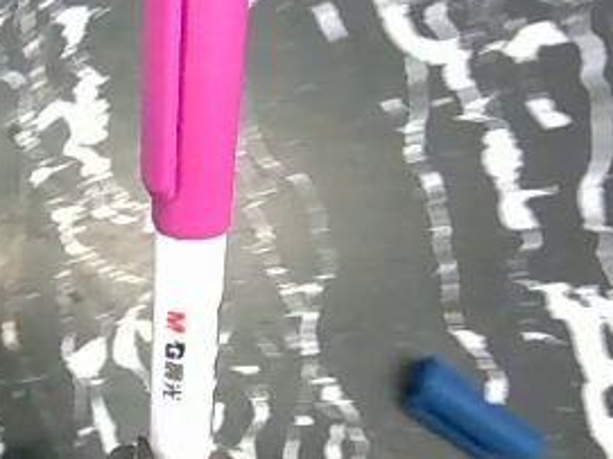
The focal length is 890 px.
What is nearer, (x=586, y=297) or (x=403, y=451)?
(x=403, y=451)

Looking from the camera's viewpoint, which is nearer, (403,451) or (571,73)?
(403,451)

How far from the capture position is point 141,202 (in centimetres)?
21.9

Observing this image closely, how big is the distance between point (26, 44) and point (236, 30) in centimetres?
11.9

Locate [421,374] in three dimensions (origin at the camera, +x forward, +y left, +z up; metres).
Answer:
(0.235, -0.030, -0.038)

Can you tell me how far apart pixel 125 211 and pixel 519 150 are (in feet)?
0.372

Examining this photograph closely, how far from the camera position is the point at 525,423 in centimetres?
25.4

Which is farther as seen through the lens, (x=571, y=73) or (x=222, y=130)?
(x=571, y=73)

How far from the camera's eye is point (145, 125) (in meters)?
0.115

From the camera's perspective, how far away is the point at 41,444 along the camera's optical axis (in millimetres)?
203

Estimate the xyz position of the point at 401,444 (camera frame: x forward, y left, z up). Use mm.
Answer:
(239, -26, -58)

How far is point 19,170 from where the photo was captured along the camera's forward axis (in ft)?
0.684

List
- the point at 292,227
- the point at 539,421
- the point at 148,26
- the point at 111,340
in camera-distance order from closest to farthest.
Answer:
1. the point at 148,26
2. the point at 111,340
3. the point at 292,227
4. the point at 539,421

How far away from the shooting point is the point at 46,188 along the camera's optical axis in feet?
0.691

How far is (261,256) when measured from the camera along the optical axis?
230 millimetres

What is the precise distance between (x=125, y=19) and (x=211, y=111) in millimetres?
121

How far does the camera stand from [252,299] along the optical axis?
8.94 inches

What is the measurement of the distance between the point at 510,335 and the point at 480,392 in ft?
0.060

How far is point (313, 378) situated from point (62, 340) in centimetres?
6.6

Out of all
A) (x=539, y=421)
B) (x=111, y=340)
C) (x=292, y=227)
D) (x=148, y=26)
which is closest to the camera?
(x=148, y=26)

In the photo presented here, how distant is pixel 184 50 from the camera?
0.359ft

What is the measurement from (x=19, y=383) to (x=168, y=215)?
10.5cm

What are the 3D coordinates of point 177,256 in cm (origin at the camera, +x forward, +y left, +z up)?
(12.1, 1.8, -0.4)
